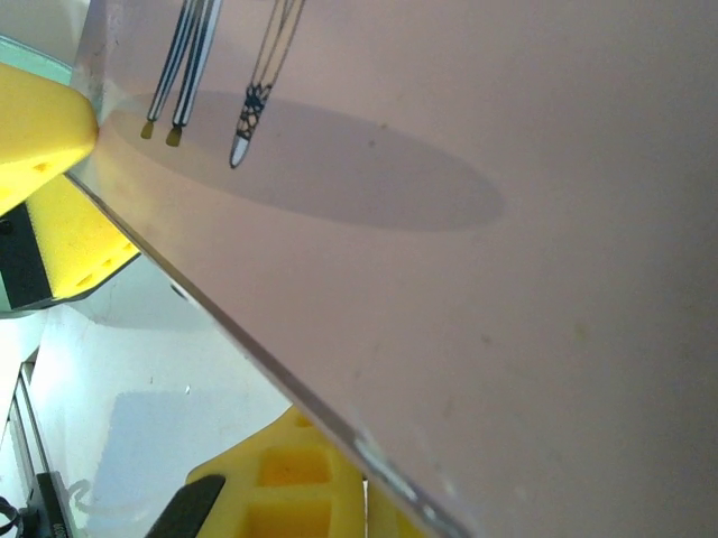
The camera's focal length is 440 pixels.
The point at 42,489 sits 37.8 centimetres from the camera.
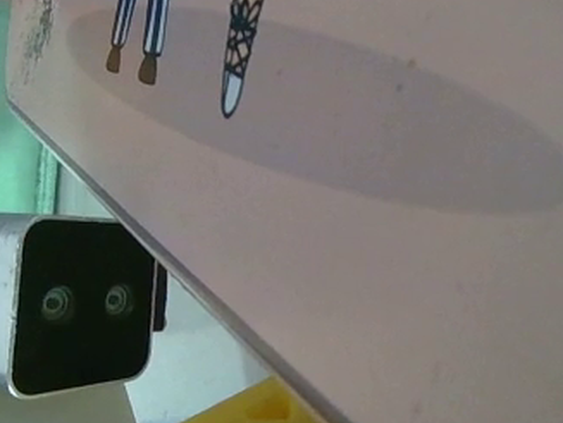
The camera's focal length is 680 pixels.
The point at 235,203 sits 7.4 centimetres from the camera.
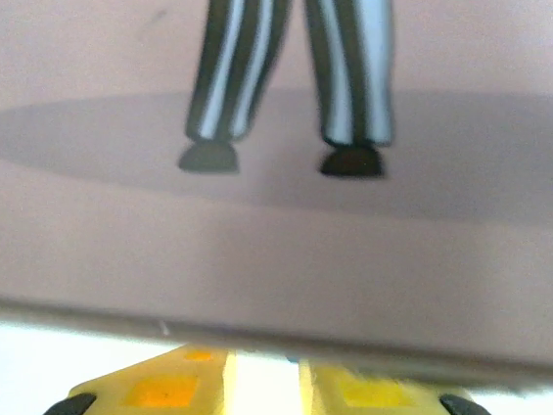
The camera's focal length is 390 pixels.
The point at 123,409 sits 5.9 centimetres from the camera.
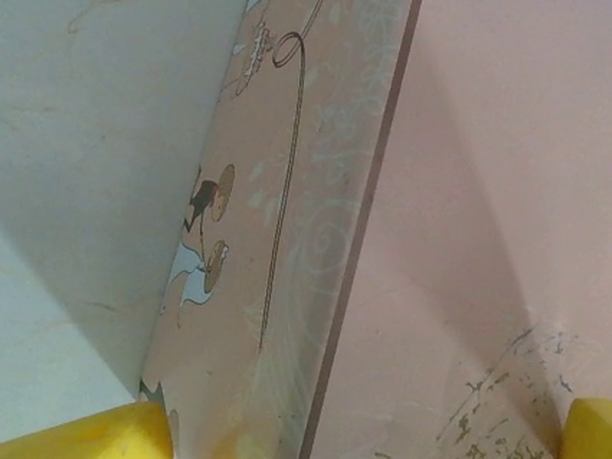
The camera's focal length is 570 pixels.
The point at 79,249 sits 13.6 centimetres from the camera.
